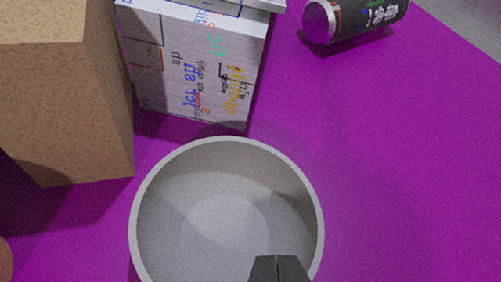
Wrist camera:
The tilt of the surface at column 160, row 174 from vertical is 5 deg.
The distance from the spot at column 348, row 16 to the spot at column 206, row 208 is 25cm.
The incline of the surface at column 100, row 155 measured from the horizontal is 90 deg.
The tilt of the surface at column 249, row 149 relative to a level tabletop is 87 deg.
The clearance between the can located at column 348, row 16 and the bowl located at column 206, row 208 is 18cm.
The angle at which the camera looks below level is 55 deg.
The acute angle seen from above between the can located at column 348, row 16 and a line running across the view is 31 deg.
